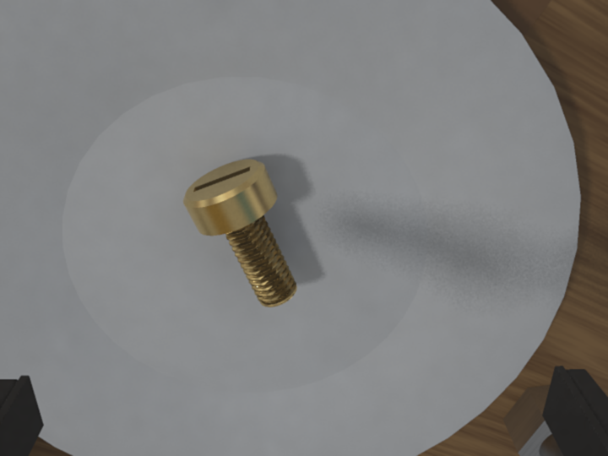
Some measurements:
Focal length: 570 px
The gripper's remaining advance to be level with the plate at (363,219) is eleven centimetres.
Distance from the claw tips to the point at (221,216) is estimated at eight centimetres.
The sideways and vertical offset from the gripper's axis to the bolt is two centimetres left and zero centimetres up.
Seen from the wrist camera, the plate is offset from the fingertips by three centimetres right.
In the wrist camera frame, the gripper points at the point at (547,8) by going up.
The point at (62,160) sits fourteen centimetres from the gripper's fingertips.
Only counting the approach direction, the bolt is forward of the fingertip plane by eight centimetres.
